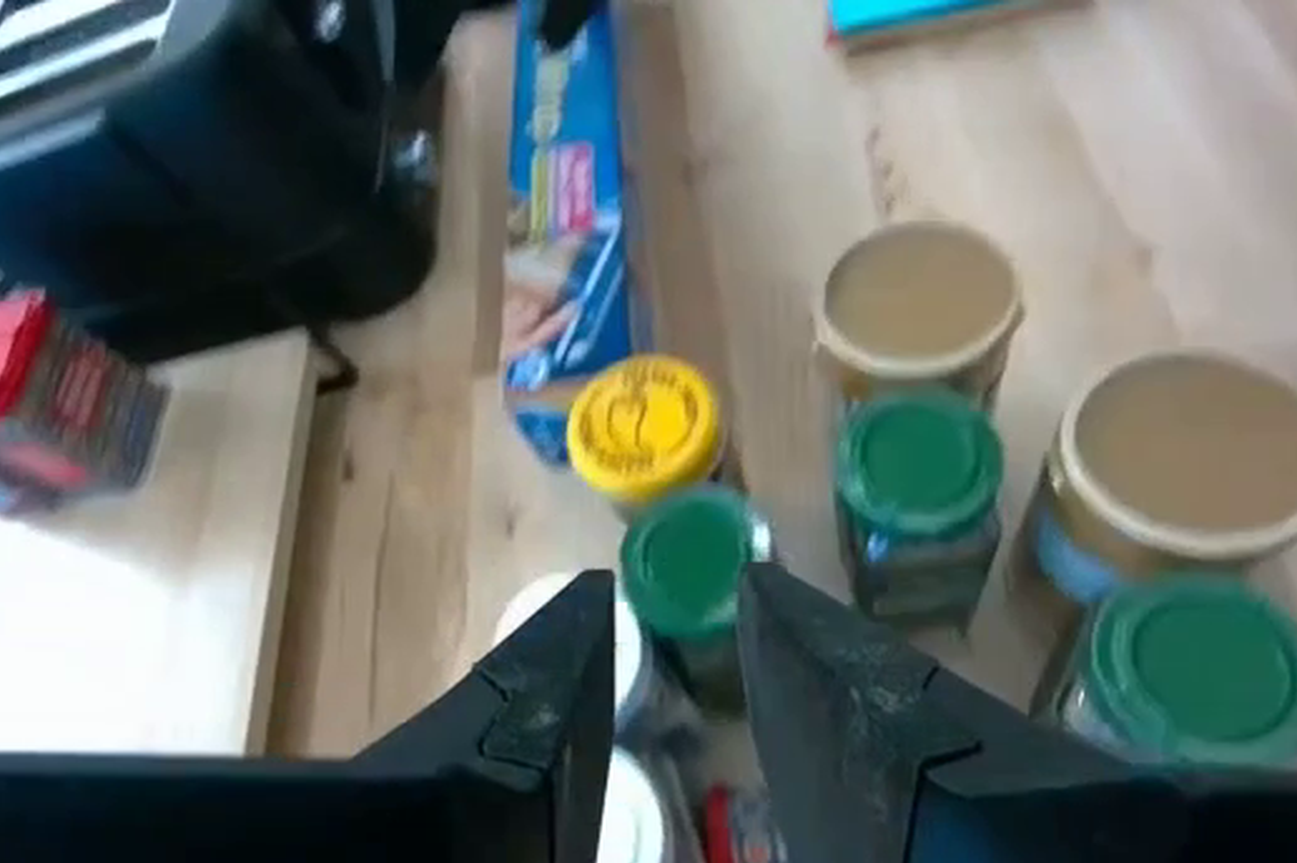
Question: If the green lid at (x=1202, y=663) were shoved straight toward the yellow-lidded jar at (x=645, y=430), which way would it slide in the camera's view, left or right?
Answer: Left

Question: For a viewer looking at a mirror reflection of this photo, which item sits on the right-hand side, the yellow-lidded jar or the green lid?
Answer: The yellow-lidded jar

